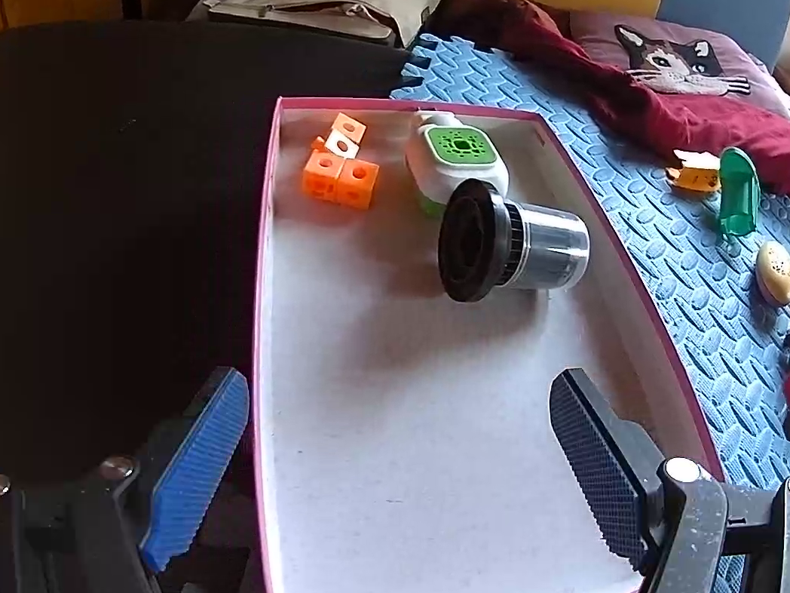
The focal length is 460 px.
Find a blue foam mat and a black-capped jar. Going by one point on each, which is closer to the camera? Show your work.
Blue foam mat: at (688, 247), depth ~ 29.7 cm
Black-capped jar: at (507, 239), depth ~ 19.9 cm
Depths: 19.9 < 29.7
Closer: black-capped jar
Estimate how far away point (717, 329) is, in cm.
24.6
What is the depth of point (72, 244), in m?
0.239
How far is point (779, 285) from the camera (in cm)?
25.1
